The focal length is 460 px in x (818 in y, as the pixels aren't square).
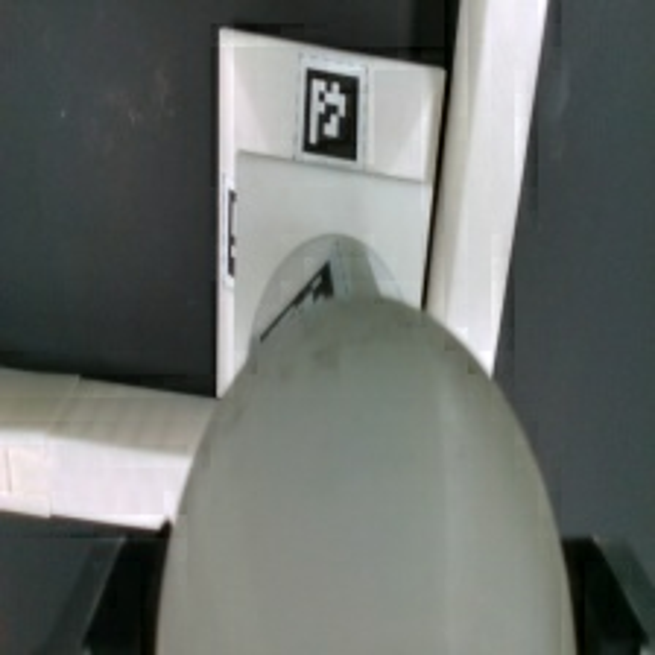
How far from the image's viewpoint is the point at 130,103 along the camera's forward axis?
185mm

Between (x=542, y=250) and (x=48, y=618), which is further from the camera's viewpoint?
(x=48, y=618)

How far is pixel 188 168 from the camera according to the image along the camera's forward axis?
19.1cm

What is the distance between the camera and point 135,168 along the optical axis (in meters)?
0.190

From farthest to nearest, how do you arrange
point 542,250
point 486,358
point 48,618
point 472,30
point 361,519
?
point 48,618 > point 542,250 > point 486,358 > point 472,30 > point 361,519

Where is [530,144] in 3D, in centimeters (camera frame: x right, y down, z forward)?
(8.3, -4.2, 19.5)

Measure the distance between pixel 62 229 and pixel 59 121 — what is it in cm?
2.5

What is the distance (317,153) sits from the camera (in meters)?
0.170

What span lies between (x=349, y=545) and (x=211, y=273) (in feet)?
0.490

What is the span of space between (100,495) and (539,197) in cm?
19.5

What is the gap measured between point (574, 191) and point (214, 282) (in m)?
0.157

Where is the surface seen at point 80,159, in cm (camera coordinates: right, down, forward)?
(-10.3, -3.7, 18.9)

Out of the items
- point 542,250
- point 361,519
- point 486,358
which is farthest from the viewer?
point 542,250

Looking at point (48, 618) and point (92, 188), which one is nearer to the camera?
point (92, 188)

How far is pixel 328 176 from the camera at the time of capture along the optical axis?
13.1 centimetres

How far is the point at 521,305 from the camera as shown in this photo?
8.24 inches

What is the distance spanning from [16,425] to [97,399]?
0.095 feet

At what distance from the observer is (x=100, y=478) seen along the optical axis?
18.4cm

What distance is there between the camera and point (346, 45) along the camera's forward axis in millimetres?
184

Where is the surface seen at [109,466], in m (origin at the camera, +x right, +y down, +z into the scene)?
(-0.088, 0.032, 0.183)

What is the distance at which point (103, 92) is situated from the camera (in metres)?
0.184

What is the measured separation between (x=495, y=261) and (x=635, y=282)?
0.085 m

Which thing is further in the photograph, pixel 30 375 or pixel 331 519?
pixel 30 375
